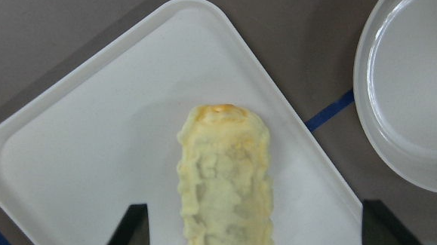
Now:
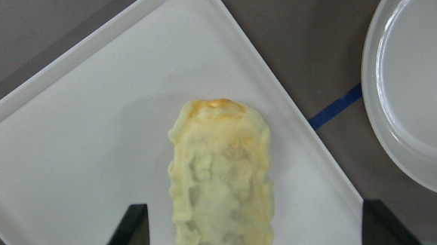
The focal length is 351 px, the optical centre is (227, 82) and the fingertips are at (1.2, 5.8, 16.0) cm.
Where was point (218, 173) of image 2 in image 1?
[222, 172]
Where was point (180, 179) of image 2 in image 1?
[188, 177]
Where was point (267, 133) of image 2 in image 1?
[267, 134]
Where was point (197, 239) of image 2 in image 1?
[203, 231]
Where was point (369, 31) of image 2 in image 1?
[360, 40]
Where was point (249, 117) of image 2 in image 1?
[250, 121]
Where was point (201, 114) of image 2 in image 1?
[206, 118]
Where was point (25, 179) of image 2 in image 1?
[45, 178]
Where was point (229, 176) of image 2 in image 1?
[232, 174]
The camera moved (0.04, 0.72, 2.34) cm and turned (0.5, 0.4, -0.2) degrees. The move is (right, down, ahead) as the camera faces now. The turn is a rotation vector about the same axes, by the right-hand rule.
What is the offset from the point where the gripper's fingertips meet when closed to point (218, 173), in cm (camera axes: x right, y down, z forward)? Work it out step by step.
Same point in image 1: (222, 172)
Lens distortion: small
Corrected for the turn = (222, 172) rotated by (-0.5, -0.4, 0.2) degrees = (219, 175)
Disparity in y = 175 - 173 = 2 px, too small to triangulate
Estimated depth: about 22.1 cm
Right of the camera = (x - centre x) * depth / focal length = (218 - 227) * 22.1 / 351 = -0.6 cm
Down from the camera = (y - centre y) * depth / focal length = (173 - 82) * 22.1 / 351 = 5.7 cm
From the fingertips = (right, down, depth) - fingertips = (-0.6, 5.7, 22.1) - (1.2, 5.8, 16.0) = (-1.8, -0.1, 6.1) cm
If I closed now, would that point be between the fingertips? no
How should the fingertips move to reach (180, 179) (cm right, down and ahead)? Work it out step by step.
Same point in image 1: (188, 177)
Lens distortion: small
Corrected for the turn = (188, 177) rotated by (-0.5, -0.4, 0.2) degrees = (185, 180)
Disparity in x = 185 - 180 = 5 px, too small to triangulate
Estimated depth: about 22.4 cm
Right of the camera = (x - centre x) * depth / focal length = (180 - 227) * 22.4 / 351 = -3.0 cm
Down from the camera = (y - centre y) * depth / focal length = (179 - 82) * 22.4 / 351 = 6.2 cm
From the fingertips = (right, down, depth) - fingertips = (-3.0, 6.2, 22.4) - (1.2, 5.8, 16.0) = (-4.2, 0.4, 6.4) cm
If I closed now, would that point be between the fingertips? no
